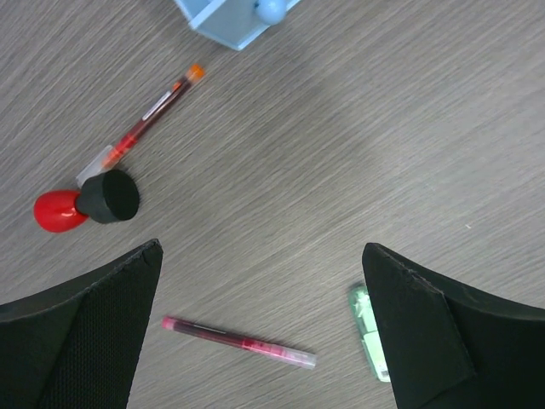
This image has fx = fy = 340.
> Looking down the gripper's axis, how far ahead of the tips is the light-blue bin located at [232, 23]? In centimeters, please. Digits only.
12.2
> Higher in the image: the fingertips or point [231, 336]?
The fingertips.
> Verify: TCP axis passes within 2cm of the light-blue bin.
No.
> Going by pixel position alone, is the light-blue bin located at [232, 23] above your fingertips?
Yes.
